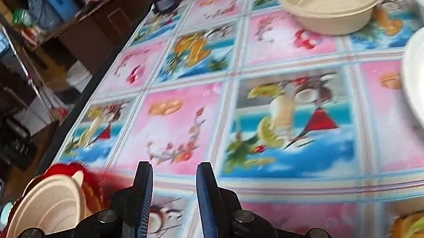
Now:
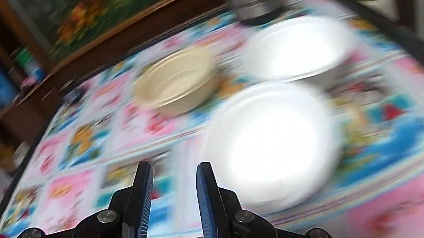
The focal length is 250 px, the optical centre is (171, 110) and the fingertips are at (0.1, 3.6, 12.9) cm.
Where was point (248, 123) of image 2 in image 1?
out of view
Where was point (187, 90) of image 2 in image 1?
[354, 9]
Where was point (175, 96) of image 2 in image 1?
[338, 12]
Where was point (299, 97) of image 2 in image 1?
out of view
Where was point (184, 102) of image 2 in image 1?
[346, 22]
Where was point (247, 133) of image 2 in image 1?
out of view
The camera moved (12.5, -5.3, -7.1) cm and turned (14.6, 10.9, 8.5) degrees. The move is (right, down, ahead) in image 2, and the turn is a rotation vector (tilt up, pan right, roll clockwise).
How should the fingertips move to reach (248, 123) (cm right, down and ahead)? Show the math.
Same point in image 1: out of view, so can't triangulate
Estimated depth ≈ 24.4 cm
Right of the camera ≈ 7.7 cm
Down from the camera ≈ 1.3 cm
From the fingertips = (right, down, depth) - fingertips = (7.7, 1.3, 24.4) - (0.1, 3.6, 12.9) = (7.6, -2.3, 11.5) cm
Between the fingers? no
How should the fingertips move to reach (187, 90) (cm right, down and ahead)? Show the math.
Same point in image 1: (354, 9)
Lens distortion: too large to triangulate
Estimated depth ≈ 31.8 cm
Right of the camera = (x - centre x) × depth / focal length = (187 - 171) × 31.8 / 250 = 2.0 cm
Down from the camera = (y - centre y) × depth / focal length = (90 - 110) × 31.8 / 250 = -2.5 cm
From the fingertips = (right, down, depth) - fingertips = (2.0, -2.5, 31.8) - (0.1, 3.6, 12.9) = (1.9, -6.1, 18.9) cm
Between the fingers? no
